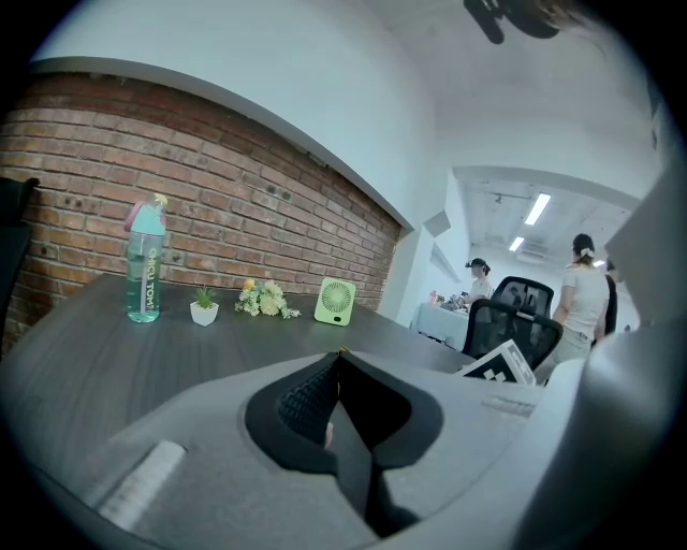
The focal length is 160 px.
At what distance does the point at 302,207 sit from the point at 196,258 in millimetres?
488

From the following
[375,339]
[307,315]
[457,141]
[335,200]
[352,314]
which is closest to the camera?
[375,339]

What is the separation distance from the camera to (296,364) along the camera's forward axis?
90mm

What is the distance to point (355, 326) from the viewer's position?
2.034 ft

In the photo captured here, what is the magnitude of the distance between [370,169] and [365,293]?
0.860 metres

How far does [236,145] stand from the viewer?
448 millimetres

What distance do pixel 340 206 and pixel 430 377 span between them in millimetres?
907

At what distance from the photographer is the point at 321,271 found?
2.913 ft

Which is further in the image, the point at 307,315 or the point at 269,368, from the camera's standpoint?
the point at 307,315

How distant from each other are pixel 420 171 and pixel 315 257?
3.738 ft

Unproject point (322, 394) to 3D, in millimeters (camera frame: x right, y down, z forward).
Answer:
(-12, 73, 83)

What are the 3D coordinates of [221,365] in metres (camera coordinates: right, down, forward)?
(-0.215, 0.166, 0.227)

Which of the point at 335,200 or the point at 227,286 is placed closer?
the point at 227,286

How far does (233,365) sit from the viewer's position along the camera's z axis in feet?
0.787

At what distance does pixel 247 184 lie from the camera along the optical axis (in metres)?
0.526

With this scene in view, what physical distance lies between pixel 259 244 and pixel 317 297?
413 mm

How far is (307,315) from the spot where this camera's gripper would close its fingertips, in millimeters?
512

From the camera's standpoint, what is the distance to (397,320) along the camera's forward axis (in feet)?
4.408

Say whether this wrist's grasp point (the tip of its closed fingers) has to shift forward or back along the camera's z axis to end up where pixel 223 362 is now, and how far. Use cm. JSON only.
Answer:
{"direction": "forward", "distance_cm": 12.6}

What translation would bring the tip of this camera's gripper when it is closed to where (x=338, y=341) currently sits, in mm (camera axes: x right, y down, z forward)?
(-19, 148, 350)

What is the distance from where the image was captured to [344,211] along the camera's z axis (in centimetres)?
89.2

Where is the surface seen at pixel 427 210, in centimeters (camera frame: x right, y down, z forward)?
(72.1, -53.6, 122.4)

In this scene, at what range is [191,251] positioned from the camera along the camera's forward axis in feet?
1.479

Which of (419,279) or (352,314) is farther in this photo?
(419,279)

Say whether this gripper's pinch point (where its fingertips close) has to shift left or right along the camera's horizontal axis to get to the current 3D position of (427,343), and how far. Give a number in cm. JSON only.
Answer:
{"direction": "right", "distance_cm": 35.1}

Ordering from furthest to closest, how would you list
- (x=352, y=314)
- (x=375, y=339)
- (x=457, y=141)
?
1. (x=457, y=141)
2. (x=352, y=314)
3. (x=375, y=339)

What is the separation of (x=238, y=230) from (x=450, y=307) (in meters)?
2.140
